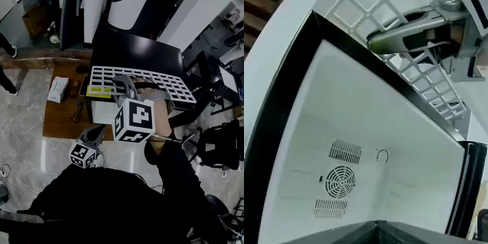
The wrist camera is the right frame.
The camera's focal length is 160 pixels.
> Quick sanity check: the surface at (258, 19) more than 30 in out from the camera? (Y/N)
Y
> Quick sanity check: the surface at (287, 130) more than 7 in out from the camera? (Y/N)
N
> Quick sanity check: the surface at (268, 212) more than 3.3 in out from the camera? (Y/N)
Y
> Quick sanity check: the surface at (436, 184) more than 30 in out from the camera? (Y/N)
N
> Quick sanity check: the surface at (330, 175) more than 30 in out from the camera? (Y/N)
N
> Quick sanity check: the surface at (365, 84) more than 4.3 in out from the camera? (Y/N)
Y
